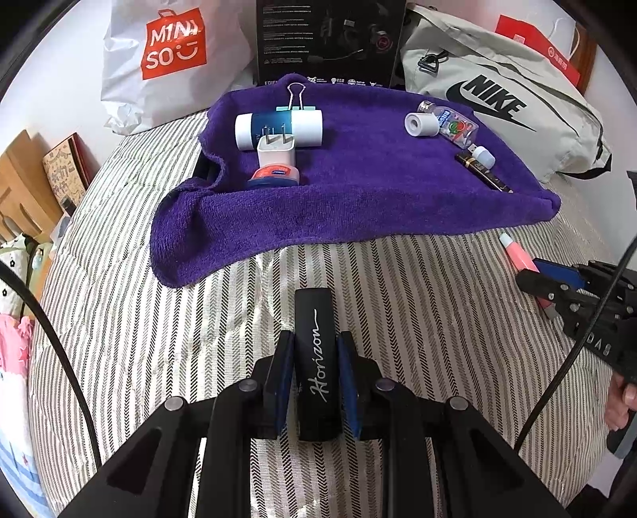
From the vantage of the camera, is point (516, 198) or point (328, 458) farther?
point (516, 198)

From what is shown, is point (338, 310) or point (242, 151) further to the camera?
point (242, 151)

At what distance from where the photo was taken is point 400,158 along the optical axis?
0.203m

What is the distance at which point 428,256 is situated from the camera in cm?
15.5

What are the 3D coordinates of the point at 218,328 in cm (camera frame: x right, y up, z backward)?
(-5.4, -2.9, -12.7)

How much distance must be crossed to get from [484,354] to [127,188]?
13.39 inches

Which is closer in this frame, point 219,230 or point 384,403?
point 384,403

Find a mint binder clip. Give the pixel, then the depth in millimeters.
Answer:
[296, 100], 209 millimeters

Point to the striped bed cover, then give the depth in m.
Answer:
[179,339], 0.122 m

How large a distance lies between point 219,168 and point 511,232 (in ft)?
0.843

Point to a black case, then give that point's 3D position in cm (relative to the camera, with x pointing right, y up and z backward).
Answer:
[317,359], at (0.1, -3.9, -11.0)

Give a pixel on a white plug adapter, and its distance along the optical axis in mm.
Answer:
(276, 150), 156 mm

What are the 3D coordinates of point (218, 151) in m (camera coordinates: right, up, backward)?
(-0.076, 0.098, -0.163)

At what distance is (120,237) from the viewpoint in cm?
15.7

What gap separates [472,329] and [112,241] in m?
0.283

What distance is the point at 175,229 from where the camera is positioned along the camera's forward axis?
11.6 cm

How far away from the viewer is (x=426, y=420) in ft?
0.210

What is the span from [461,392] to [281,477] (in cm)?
10.7

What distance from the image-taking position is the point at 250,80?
27.3 cm

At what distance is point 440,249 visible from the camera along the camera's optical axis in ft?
0.518

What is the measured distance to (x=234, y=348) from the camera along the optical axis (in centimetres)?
12.2
